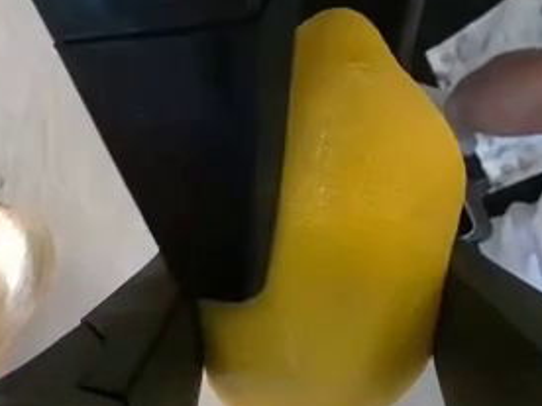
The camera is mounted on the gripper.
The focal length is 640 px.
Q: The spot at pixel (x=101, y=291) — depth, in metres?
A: approximately 0.260 metres
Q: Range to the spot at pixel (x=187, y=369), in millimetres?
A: approximately 92 millimetres
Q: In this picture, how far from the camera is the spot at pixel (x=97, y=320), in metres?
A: approximately 0.075 metres
